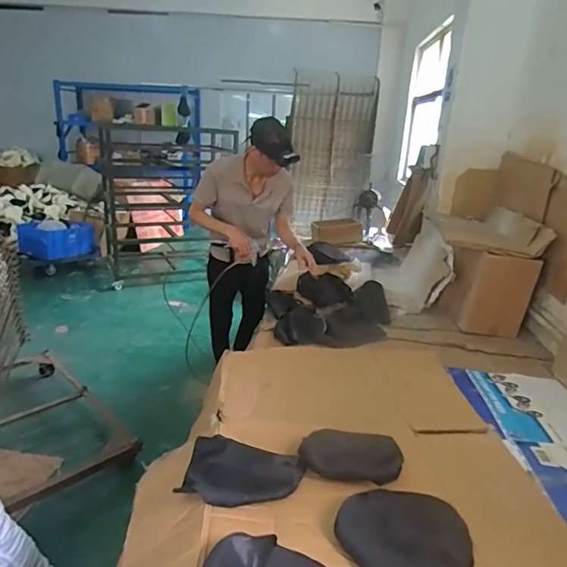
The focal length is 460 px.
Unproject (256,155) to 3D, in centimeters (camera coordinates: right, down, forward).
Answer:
(-11.9, -56.9, 202.7)

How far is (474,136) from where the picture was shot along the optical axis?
2413 mm

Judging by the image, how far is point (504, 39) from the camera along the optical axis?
2.197 metres

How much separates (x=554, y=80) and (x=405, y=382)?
5.212ft

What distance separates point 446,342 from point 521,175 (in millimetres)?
919

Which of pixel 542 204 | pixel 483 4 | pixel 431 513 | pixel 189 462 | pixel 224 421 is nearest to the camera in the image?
pixel 431 513

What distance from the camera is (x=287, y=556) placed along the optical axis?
0.895 meters

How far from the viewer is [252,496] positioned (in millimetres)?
1000

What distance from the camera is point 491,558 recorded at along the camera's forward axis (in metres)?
0.909

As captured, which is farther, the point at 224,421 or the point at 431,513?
the point at 224,421

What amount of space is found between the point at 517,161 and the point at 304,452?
6.029 feet

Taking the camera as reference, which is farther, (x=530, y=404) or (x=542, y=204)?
(x=542, y=204)

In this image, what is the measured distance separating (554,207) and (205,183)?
151.9 cm

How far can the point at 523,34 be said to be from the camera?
7.032ft

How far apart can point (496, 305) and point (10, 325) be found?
1858 millimetres

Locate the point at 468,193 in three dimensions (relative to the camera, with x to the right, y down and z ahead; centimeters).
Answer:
(102.5, -49.9, 254.0)

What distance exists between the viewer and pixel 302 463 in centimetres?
112.4

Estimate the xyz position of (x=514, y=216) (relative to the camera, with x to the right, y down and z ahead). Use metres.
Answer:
(1.084, -0.315, 2.149)

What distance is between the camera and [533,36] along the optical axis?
2100 mm

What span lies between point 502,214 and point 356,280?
2.599 feet

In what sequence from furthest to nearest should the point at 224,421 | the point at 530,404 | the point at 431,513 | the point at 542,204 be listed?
the point at 542,204, the point at 530,404, the point at 224,421, the point at 431,513

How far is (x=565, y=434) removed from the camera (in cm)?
131.4

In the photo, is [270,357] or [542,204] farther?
[542,204]
